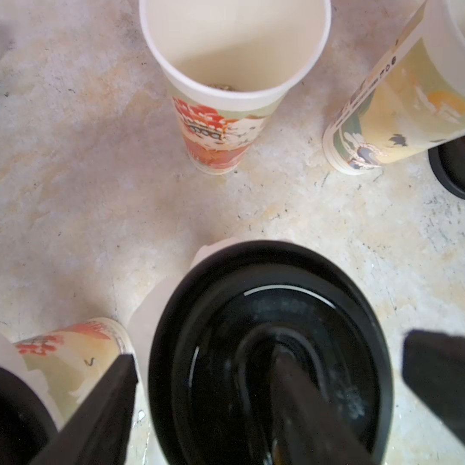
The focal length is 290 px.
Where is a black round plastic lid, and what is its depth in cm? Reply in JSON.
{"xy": [263, 295], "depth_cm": 9.6}
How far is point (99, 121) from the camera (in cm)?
30.3
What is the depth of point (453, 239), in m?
0.289
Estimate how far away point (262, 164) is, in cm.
29.8
